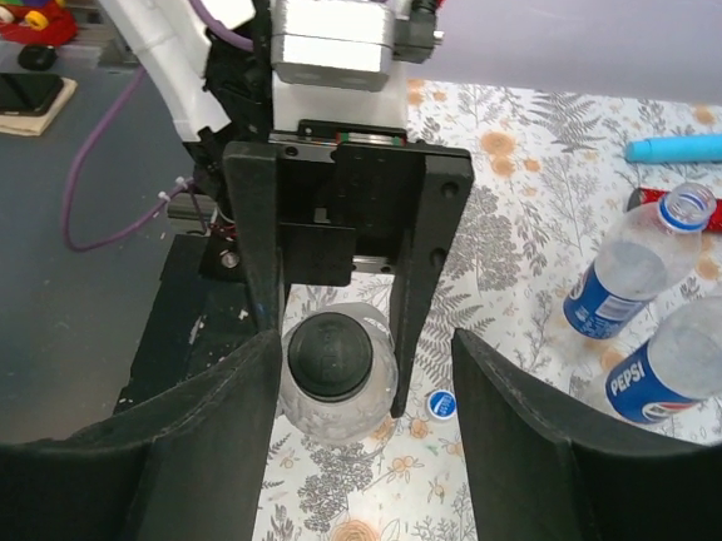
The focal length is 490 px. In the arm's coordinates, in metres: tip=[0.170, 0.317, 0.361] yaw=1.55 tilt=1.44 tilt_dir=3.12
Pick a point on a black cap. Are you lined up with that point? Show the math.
Black cap: pixel (330, 352)
Going straight down, the gripper lands at: (366, 365)
Error right in the image ~ -0.012 m
Error up in the image ~ 0.004 m
Image right, in the arm's axes = (cos(yaw), sin(yaw)) = (cos(1.55), sin(1.55)) = (0.021, 1.000)
Image up, in the arm's axes = (-sin(yaw), cos(yaw)) = (-1.000, 0.021)
Move = error right * image right + error up * image up = -0.012 * (0.021, 1.000) + 0.004 * (-1.000, 0.021) = (-0.004, -0.012) m
New position = tip + move = (0.170, 0.317) + (-0.004, -0.012) = (0.166, 0.305) m
Distance to move = sqrt((-0.004)**2 + (-0.012)**2) = 0.013 m
Lined up (within 0.02 m)? 0.013 < 0.02, so yes
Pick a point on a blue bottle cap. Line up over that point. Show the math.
Blue bottle cap: pixel (441, 403)
Going straight down, the gripper lands at: (366, 365)
Error right in the image ~ 0.071 m
Error up in the image ~ 0.085 m (measured parallel to the ground, though from here the point appears below the landing spot)
Image right, in the arm's axes = (cos(yaw), sin(yaw)) = (cos(1.55), sin(1.55)) = (0.021, 1.000)
Image up, in the arm's axes = (-sin(yaw), cos(yaw)) = (-1.000, 0.021)
Move = error right * image right + error up * image up = 0.071 * (0.021, 1.000) + 0.085 * (-1.000, 0.021) = (-0.084, 0.073) m
New position = tip + move = (0.170, 0.317) + (-0.084, 0.073) = (0.086, 0.390) m
Distance to move = sqrt((-0.084)**2 + 0.073**2) = 0.111 m
Lined up to begin with (within 0.02 m)? 0.111 >= 0.02, so no
